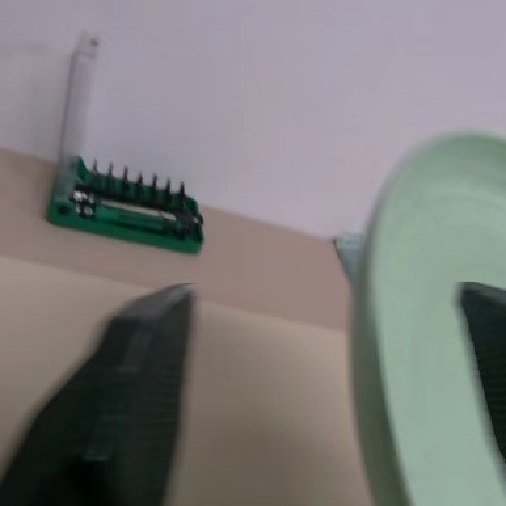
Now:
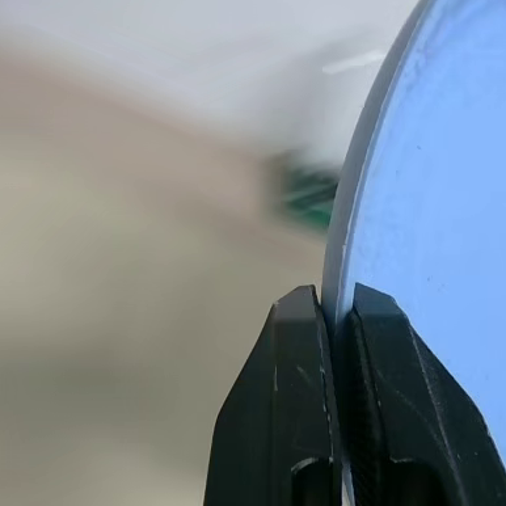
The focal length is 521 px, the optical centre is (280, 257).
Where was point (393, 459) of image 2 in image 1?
on the gripper
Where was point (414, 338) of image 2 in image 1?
on the gripper
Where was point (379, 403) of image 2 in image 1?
on the gripper
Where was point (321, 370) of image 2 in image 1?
on the gripper
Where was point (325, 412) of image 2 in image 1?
on the gripper
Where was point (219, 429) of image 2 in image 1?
on the gripper
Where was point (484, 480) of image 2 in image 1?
on the gripper
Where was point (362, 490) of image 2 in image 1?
on the gripper
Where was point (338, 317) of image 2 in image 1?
on the gripper
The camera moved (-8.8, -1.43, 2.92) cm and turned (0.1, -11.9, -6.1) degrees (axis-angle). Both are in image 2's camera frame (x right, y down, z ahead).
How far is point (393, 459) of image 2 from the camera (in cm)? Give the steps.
In image 1: it moves with the camera, so can't triangulate
Depth ≈ 6.0 cm
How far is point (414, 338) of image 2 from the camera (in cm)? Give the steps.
In image 1: it moves with the camera, so can't triangulate
Depth ≈ 7.6 cm
